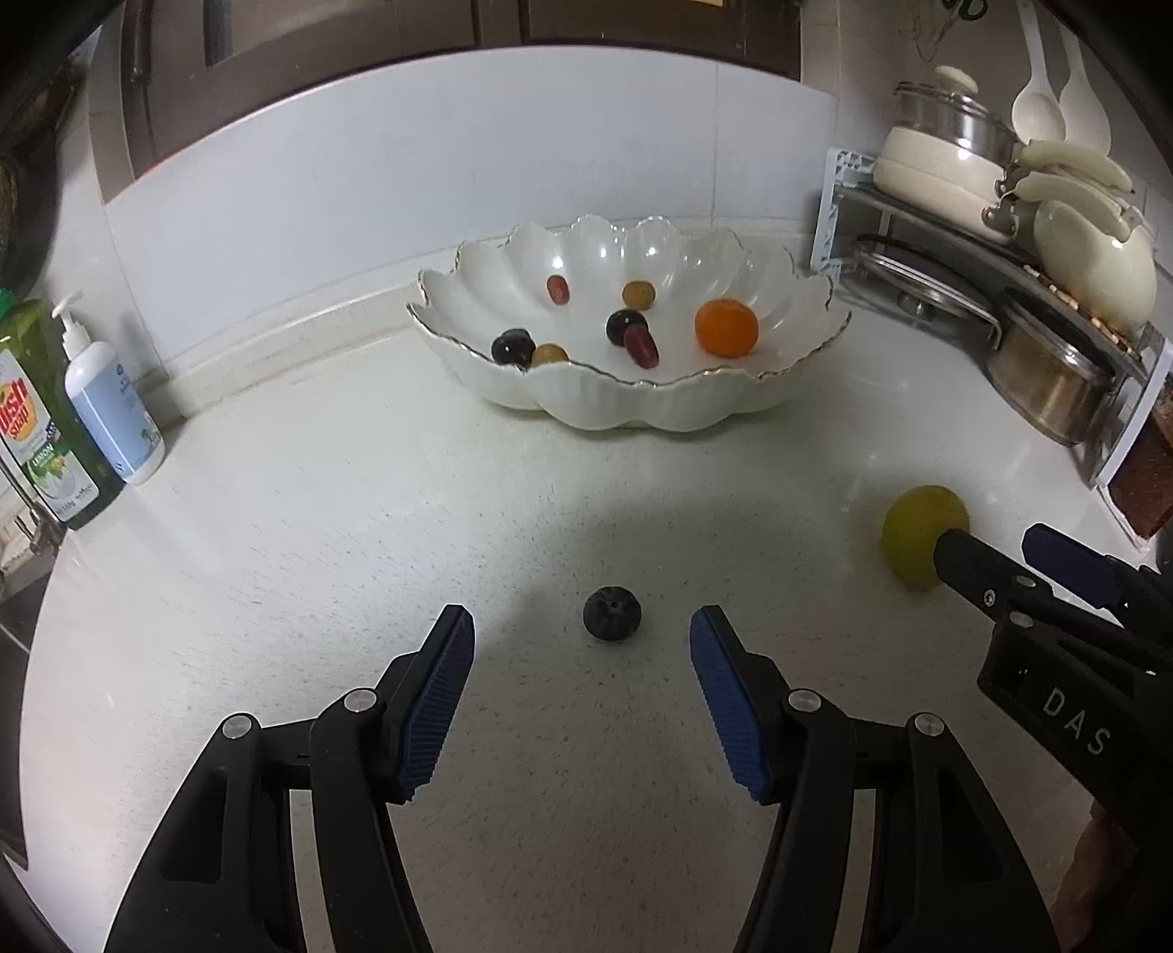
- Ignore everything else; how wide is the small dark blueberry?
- roughly 24 mm
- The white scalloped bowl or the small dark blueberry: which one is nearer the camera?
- the small dark blueberry
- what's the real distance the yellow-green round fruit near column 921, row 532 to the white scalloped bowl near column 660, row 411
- roughly 134 mm
